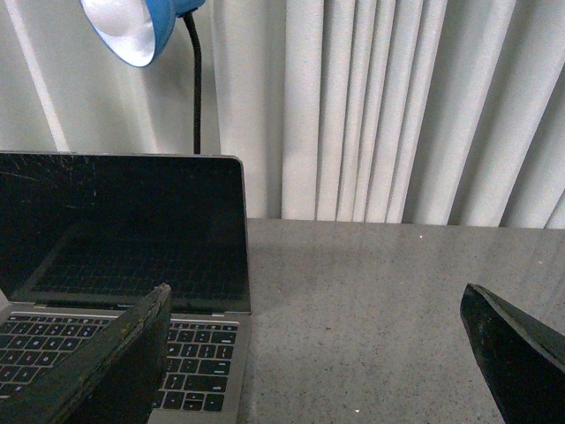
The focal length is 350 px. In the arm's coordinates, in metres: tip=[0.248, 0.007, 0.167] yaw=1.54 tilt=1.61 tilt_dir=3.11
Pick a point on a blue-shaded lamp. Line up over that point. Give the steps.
Blue-shaded lamp: at (134, 28)
Where the gripper would land: below the picture
Offset right in the picture ≈ -0.160 m
Offset up in the picture ≈ 0.324 m
Picture right, in the arm's axes = (cos(yaw), sin(yaw)) = (cos(1.54), sin(1.54)) = (0.031, 1.000)
Picture up, in the arm's axes = (-sin(yaw), cos(yaw)) = (-1.000, 0.031)
Move = offset right × picture right + offset up × picture up = -0.160 × (0.031, 1.000) + 0.324 × (-1.000, 0.031) = (-0.329, -0.150) m
New position = tip + move = (0.248, 0.007) + (-0.329, -0.150) = (-0.081, -0.143) m
Distance to move = √((-0.329)² + (-0.150)²) = 0.362 m
Lined up to begin with (within 0.02 m)? 0.362 ≥ 0.02, so no
